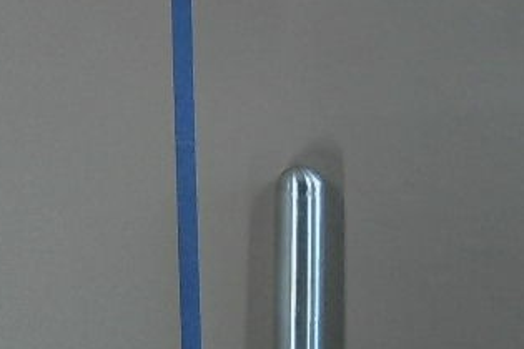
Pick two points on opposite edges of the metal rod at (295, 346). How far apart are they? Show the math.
True span ≈ 2.2 cm
Endpoints: (278, 346), (323, 346)
Span in the image = 323 - 278 = 45 px
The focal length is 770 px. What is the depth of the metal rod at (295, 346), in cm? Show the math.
Distance from the camera = focal length * true span / span in the image = 770 * 2.2 / 45 = 37.6 cm
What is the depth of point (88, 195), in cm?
38.1
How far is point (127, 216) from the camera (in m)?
0.38
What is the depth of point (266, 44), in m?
0.38
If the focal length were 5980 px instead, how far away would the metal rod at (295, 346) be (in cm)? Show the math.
Distance from the camera = focal length * true span / span in the image = 5980 * 2.2 / 45 = 292.4 cm
